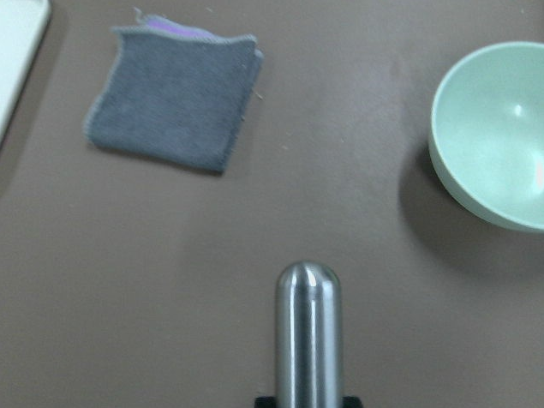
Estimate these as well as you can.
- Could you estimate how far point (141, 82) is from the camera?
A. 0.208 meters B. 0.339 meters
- B
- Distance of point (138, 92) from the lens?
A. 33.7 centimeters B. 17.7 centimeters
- A
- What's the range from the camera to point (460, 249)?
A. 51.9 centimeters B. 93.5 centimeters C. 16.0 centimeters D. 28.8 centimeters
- D
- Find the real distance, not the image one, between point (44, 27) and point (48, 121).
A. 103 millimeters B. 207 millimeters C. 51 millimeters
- A
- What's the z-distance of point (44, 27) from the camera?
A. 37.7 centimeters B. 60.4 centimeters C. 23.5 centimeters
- A
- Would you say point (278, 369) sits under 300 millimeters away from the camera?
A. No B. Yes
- B
